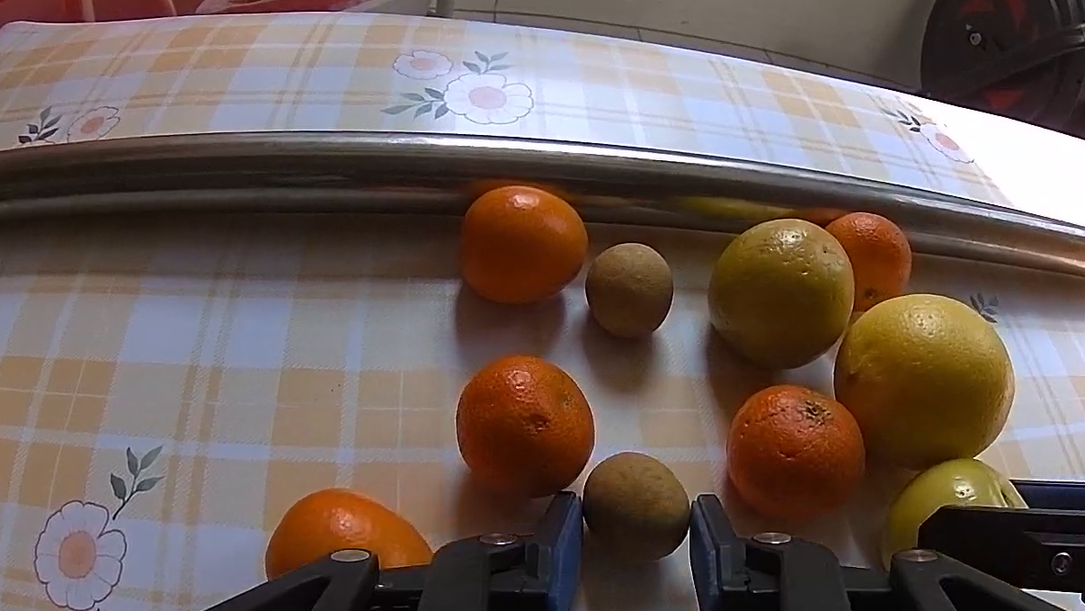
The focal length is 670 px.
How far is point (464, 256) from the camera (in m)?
0.192
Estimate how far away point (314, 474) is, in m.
0.161
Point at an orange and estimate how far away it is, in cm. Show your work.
Position in the image: (521, 417)
Edges: (525, 355), (525, 496)
Size in the image = 496 − 355 = 141 px
Real size ≈ 3.4 cm
Distance from the camera = focal length × real size / size in the image = 670 × 3.4 / 141 = 16.2 cm
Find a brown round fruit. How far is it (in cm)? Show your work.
Position in the image: (626, 287)
Edges: (629, 243), (629, 338)
Size in the image = 338 − 243 = 95 px
Real size ≈ 2.9 cm
Distance from the camera = focal length × real size / size in the image = 670 × 2.9 / 95 = 20.5 cm
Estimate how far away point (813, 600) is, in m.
0.086
